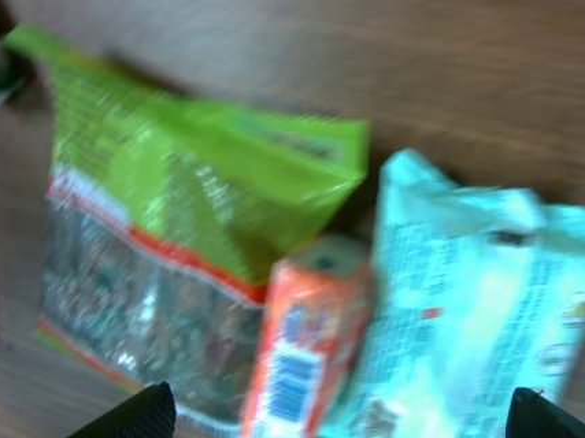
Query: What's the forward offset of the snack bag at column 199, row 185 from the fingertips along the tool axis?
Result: roughly 0.081 m
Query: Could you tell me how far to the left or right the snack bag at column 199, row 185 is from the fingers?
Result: 0.051 m to the left
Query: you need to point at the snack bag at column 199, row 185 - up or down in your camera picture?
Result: up
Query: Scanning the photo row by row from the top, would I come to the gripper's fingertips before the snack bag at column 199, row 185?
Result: no
